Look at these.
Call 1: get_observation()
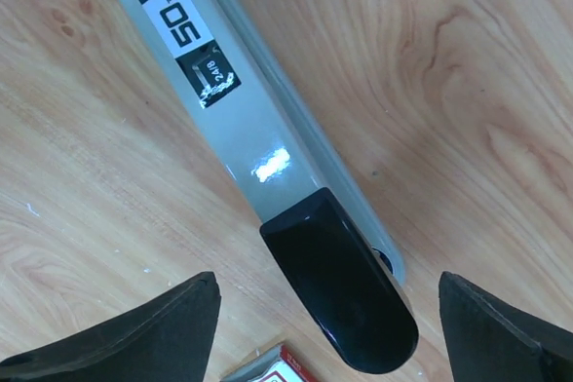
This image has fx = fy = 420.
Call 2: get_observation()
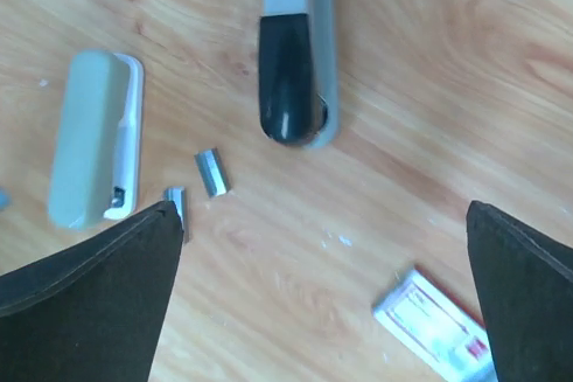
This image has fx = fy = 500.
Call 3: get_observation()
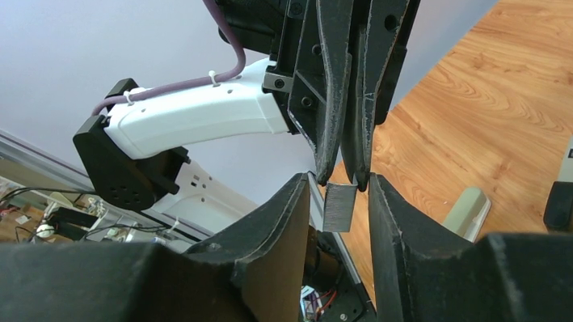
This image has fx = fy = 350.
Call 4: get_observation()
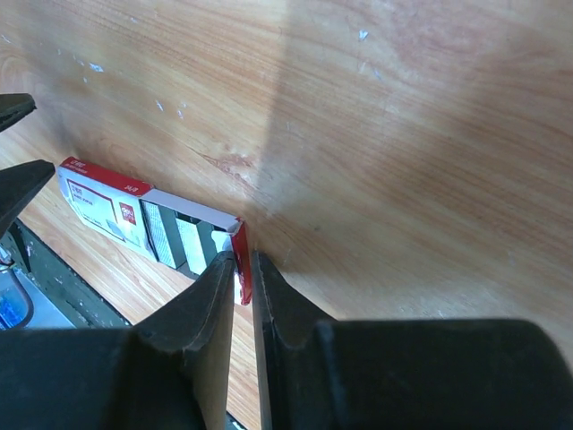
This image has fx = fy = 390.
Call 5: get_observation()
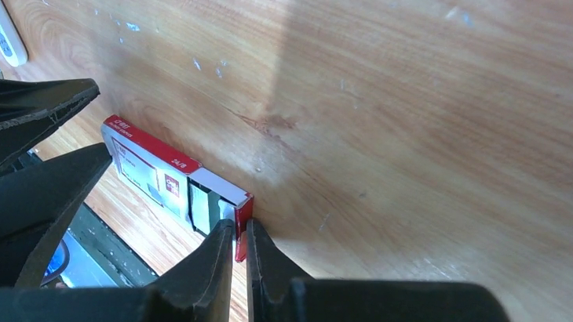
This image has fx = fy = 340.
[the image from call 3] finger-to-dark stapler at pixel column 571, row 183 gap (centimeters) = 36.8
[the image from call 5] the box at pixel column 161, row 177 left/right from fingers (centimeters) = left 3.2
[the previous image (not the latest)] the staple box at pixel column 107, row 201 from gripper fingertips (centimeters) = 7.7
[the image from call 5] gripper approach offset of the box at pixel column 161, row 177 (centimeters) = 2.7
